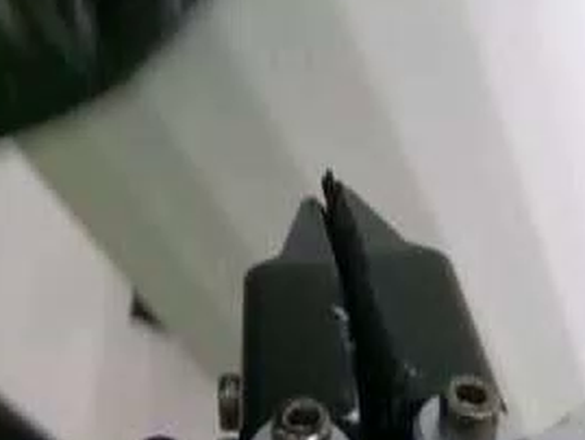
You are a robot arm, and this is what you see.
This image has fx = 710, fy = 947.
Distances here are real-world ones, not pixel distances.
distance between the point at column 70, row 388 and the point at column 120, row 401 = 5.2 centimeters
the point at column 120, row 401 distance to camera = 60.4 centimeters
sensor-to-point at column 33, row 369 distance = 62.9 centimeters
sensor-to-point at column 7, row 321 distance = 63.1 centimeters
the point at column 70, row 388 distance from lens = 61.9 centimeters
